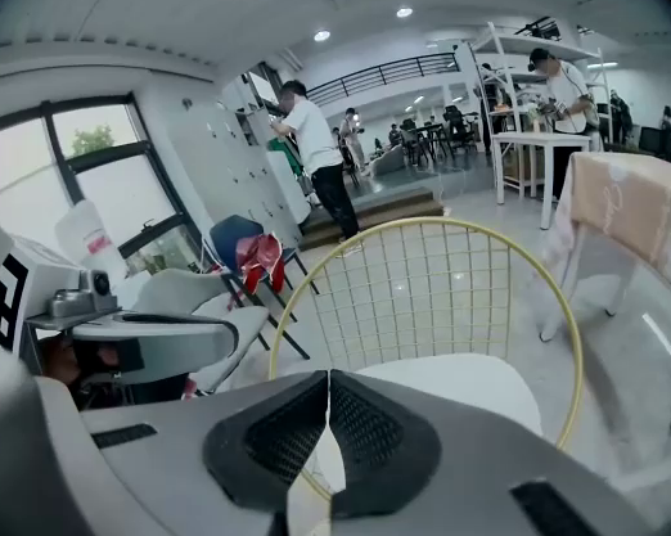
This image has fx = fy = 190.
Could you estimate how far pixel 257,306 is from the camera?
About 2.8 ft
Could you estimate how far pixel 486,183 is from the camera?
About 7.1 ft
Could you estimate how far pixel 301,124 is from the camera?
About 4.3 ft
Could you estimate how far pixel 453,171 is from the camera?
About 7.6 ft
